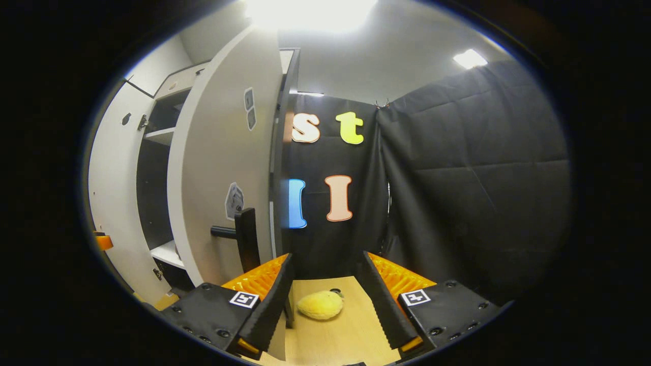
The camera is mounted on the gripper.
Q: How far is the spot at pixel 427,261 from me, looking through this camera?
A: 63.0 cm.
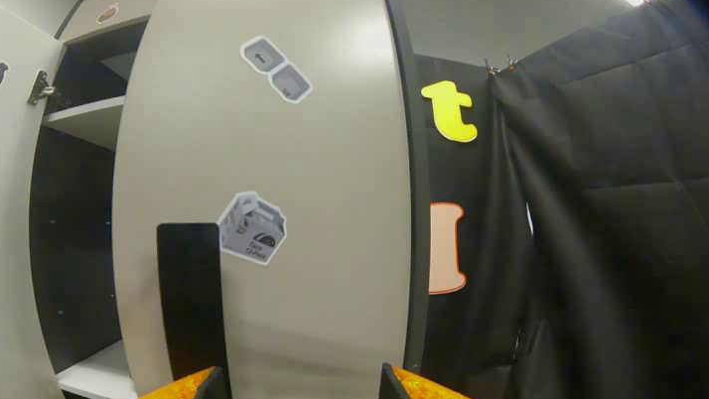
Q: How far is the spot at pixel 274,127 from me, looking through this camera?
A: 27.2 cm.
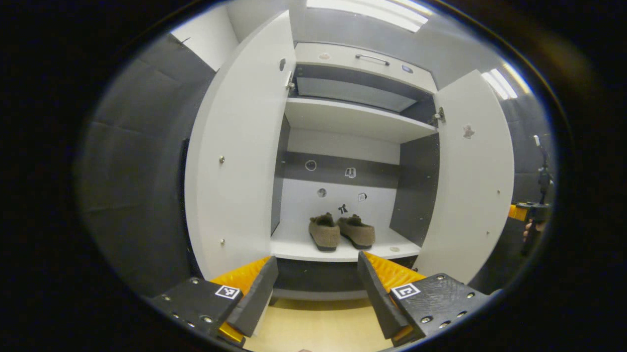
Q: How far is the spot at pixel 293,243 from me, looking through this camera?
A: 49.1 cm.
